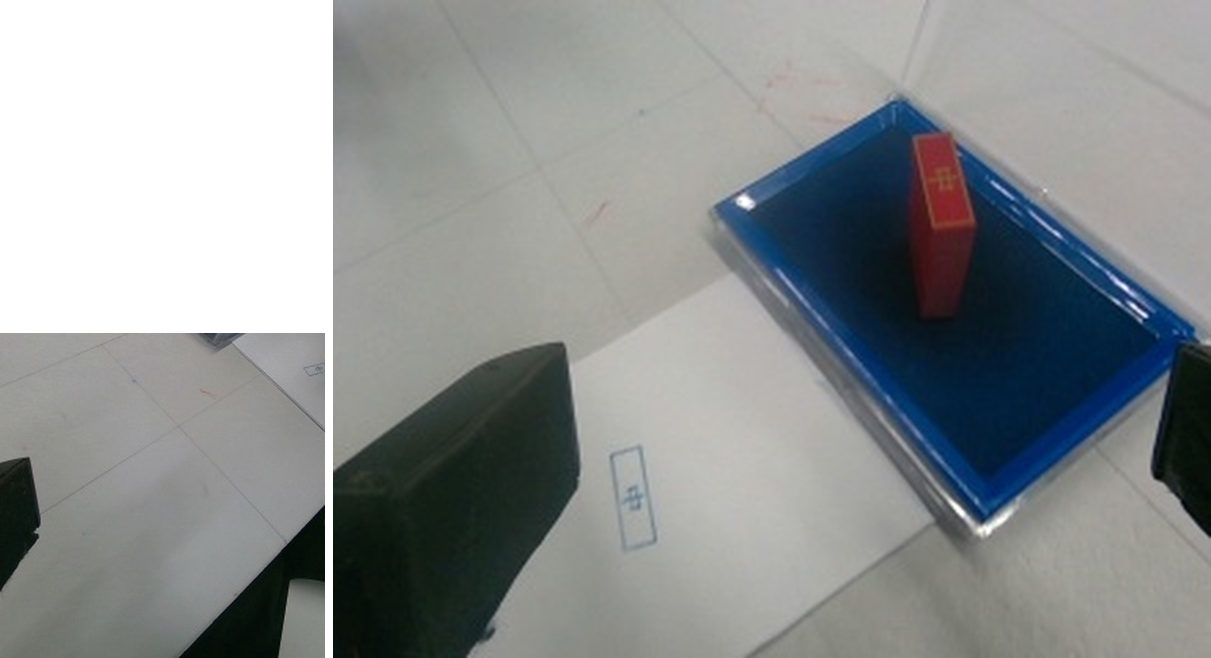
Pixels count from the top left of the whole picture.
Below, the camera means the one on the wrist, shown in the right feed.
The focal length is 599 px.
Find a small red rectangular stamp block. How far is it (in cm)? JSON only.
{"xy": [943, 225], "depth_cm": 14.2}
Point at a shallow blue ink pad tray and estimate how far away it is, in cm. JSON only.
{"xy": [833, 341], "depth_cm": 17.7}
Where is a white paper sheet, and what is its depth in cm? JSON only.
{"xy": [734, 453], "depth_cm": 17.8}
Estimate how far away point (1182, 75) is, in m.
0.237
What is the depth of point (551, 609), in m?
0.162
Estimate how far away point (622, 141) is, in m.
0.251
